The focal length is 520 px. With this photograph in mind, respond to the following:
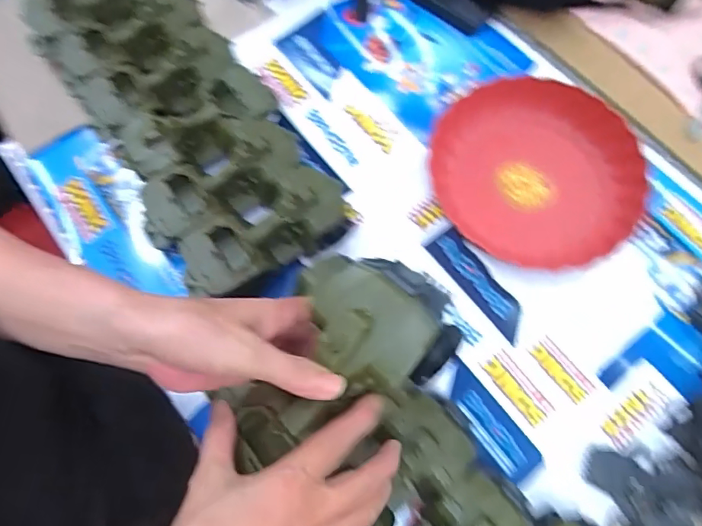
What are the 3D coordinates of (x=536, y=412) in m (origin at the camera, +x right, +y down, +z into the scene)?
(0.188, 0.151, 0.525)

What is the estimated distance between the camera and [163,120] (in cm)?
54.6

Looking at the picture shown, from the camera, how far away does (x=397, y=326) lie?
301 mm

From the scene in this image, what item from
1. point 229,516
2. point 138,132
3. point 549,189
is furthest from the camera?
point 549,189

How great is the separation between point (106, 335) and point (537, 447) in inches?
16.47

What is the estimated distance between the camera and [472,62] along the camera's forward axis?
0.68m

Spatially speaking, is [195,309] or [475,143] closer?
[195,309]

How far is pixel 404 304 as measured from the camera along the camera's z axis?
30.5 cm

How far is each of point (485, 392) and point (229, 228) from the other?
0.31 m

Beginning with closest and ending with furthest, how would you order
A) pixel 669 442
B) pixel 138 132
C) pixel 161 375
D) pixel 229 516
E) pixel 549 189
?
pixel 229 516 < pixel 161 375 < pixel 669 442 < pixel 138 132 < pixel 549 189

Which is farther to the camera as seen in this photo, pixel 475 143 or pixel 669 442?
pixel 475 143

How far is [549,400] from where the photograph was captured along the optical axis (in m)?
0.53

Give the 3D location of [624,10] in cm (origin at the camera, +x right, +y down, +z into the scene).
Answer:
(37.3, -34.5, 69.3)

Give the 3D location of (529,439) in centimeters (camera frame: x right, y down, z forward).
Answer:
(17.8, 17.6, 51.7)

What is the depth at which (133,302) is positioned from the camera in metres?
0.29

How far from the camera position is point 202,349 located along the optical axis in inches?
11.15

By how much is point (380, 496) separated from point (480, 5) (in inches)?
25.94

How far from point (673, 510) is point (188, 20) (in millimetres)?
730

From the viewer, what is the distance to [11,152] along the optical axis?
627 mm

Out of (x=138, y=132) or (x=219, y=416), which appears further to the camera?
(x=138, y=132)

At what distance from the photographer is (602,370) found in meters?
0.54

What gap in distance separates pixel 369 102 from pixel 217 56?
19.1 centimetres

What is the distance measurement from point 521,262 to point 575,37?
0.35 metres
